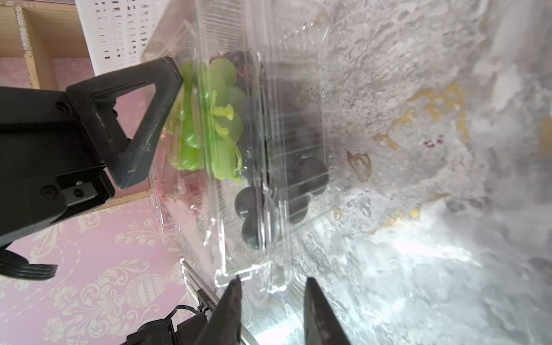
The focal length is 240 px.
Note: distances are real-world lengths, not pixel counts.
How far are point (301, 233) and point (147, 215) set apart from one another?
0.66m

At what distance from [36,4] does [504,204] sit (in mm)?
717

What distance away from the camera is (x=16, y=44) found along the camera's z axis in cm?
51.7

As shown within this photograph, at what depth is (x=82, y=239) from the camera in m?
0.62

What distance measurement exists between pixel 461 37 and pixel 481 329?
9.9 cm

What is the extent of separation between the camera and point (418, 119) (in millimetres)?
97

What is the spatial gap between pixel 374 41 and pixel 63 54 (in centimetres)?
80.6

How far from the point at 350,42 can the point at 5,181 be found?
0.567 ft

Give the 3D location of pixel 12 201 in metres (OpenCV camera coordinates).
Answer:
(-0.115, 0.012, 0.103)

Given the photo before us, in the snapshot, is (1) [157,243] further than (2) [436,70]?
Yes

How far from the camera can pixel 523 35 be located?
68 millimetres

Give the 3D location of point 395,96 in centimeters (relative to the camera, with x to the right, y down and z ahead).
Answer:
(5.0, -3.0, 10.2)

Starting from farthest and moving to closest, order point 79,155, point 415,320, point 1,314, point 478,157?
point 1,314
point 79,155
point 415,320
point 478,157

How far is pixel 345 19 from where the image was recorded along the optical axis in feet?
0.37

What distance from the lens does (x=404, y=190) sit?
109 millimetres

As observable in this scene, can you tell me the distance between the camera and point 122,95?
14.5 cm

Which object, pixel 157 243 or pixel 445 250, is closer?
pixel 445 250

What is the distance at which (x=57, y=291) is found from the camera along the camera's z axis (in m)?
0.60

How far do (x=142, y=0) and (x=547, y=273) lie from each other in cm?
33.3

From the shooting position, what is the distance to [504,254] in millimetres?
85

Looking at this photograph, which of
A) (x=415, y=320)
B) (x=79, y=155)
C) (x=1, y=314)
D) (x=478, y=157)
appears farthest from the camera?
(x=1, y=314)

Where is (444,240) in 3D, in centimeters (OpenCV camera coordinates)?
(6.7, 2.5, 10.0)
